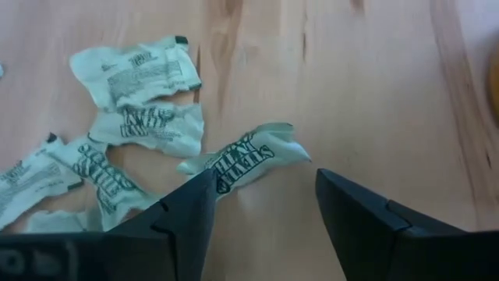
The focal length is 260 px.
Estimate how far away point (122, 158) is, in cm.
12.4
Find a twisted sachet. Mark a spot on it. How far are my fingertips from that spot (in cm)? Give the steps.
Where the fingertips would meet: at (272, 183), depth ≈ 10.9 cm
Twisted sachet: at (249, 156), depth ≈ 10.7 cm
Ahead = object depth - fingertip depth = 10.7 - 10.9 = -0.2 cm
Right of the fingertips ≈ -1.0 cm
Down from the fingertips ≈ -1.1 cm
Distance = sqrt(ahead^2 + right^2 + down^2) = sqrt((-0.2)^2 + (-1.0)^2 + (-1.1)^2) = 1.5 cm
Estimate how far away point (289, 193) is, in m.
0.112
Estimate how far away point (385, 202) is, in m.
0.071
